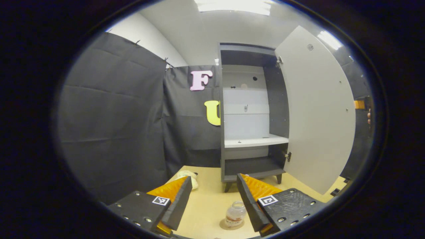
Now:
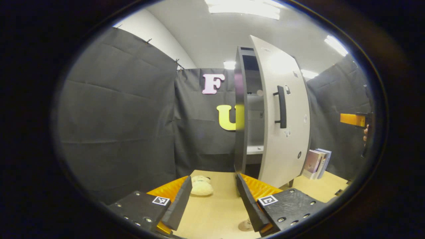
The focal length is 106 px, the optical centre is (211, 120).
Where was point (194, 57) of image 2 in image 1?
[184, 55]
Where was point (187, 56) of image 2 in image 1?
[178, 54]
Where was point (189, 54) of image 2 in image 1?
[179, 52]
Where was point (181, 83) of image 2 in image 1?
[170, 81]
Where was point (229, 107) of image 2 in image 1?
[217, 102]
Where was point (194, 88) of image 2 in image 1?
[182, 85]
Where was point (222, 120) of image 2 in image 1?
[210, 116]
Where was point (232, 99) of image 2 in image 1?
[219, 94]
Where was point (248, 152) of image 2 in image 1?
[226, 145]
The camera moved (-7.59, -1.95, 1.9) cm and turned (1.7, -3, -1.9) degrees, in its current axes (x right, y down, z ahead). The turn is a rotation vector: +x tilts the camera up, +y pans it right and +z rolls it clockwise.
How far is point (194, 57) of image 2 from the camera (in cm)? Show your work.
Match in image 1: (184, 55)
Lens distortion: too large to triangulate
Depth by eye ≈ 275.6 cm
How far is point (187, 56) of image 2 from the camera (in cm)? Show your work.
Match in image 1: (178, 54)
Lens distortion: too large to triangulate
Depth by eye ≈ 251.0 cm
